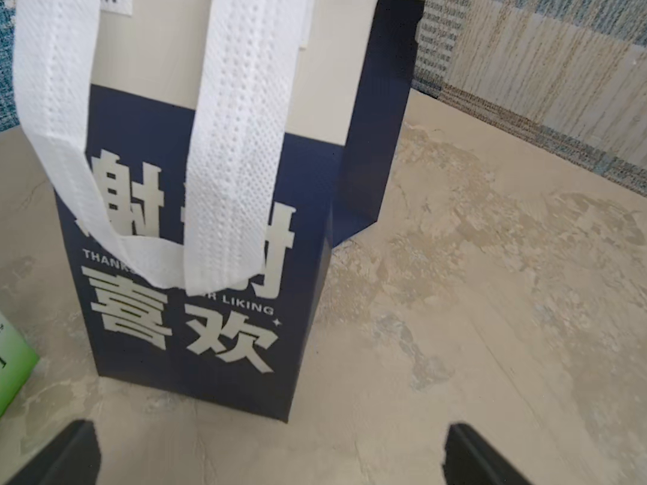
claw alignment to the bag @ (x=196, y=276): 1.0 in left; 0.4 in up.
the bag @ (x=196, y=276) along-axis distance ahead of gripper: 1.9 in.
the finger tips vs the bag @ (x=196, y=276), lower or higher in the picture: Lower.
